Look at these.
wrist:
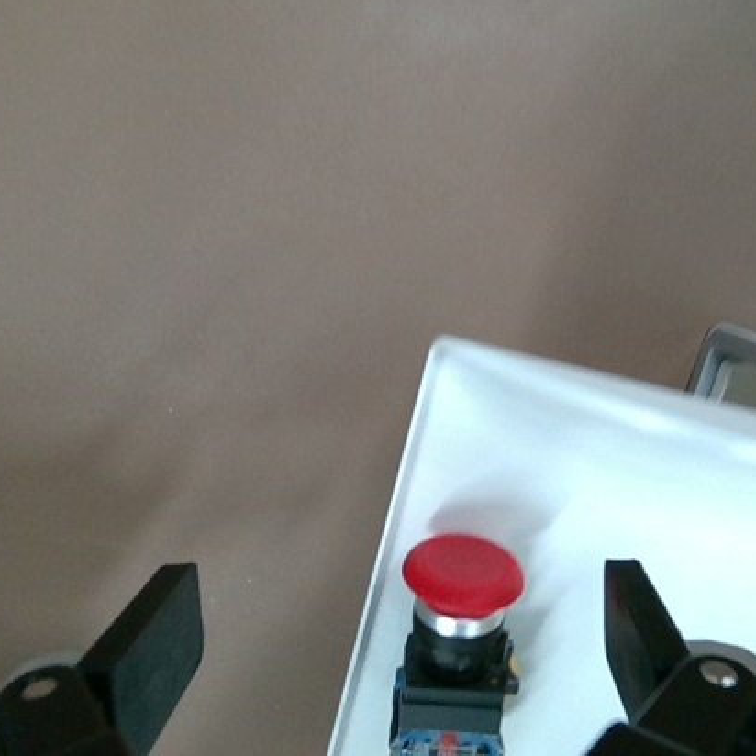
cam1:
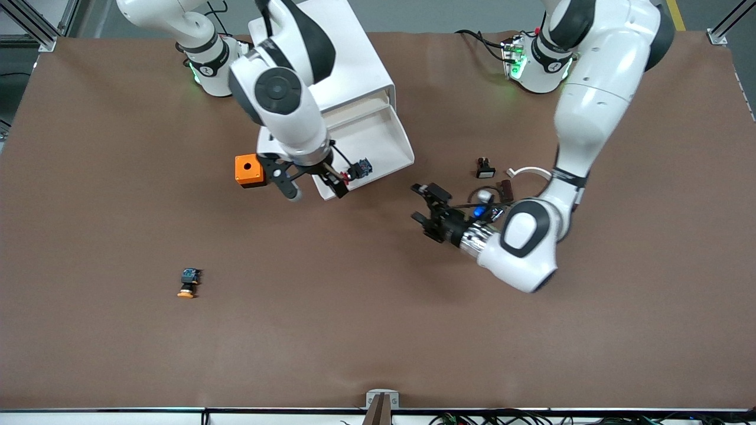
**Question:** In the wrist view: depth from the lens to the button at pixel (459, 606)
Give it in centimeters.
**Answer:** approx. 21.1 cm

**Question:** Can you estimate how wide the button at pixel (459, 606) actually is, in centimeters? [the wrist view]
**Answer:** approx. 3.7 cm

